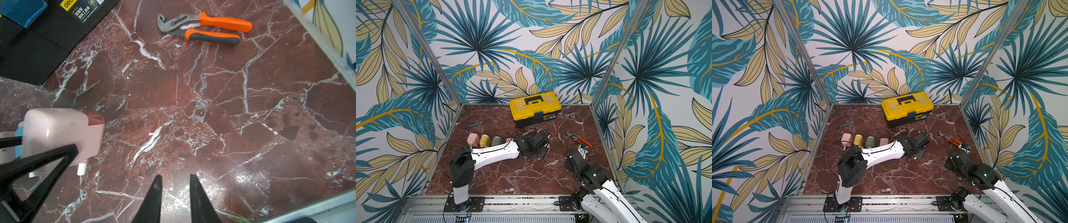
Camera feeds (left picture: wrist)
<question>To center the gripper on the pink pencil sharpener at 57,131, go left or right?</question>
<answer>left</answer>
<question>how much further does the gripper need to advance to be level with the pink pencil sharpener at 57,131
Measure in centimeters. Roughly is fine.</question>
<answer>6 cm</answer>
